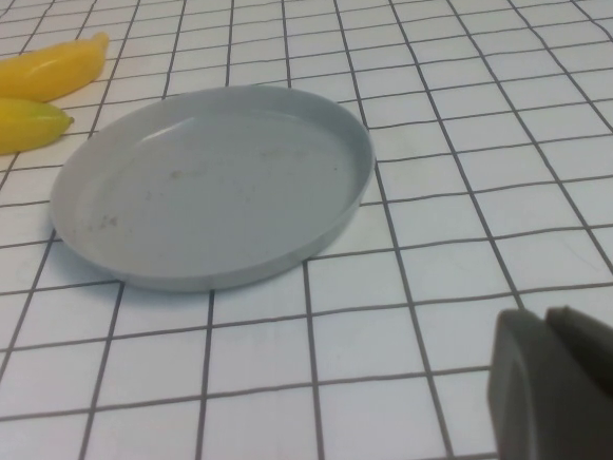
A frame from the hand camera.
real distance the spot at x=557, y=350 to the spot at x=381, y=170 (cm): 30.2
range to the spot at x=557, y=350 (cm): 9.8
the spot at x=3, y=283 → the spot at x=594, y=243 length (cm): 31.2
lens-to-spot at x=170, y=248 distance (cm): 35.3
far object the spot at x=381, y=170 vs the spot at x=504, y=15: spot at x=504, y=15
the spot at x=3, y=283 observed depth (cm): 34.9
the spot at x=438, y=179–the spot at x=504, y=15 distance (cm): 24.2
